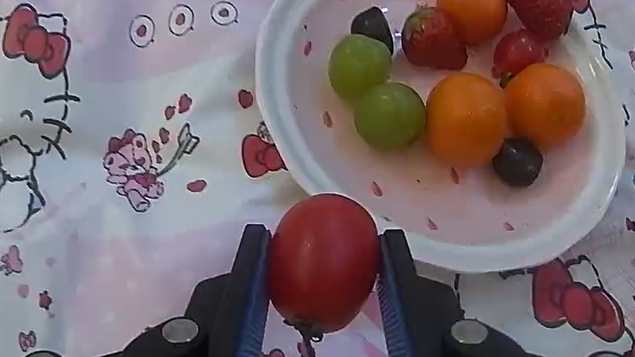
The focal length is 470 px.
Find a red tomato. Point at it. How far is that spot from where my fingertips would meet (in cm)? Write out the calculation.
Where the fingertips would meet: at (321, 245), depth ≈ 13.1 cm
Red tomato: at (325, 254), depth ≈ 10.9 cm
Forward = object depth - fingertip depth = 10.9 - 13.1 = -2.2 cm
Right of the fingertips ≈ 0.1 cm
Down from the fingertips ≈ -0.3 cm
Distance = √(forward² + right² + down²) = √((-2.2)² + 0.1² + (-0.3)²) = 2.2 cm
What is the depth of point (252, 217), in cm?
18.7
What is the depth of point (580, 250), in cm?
20.4
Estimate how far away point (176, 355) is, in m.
0.07
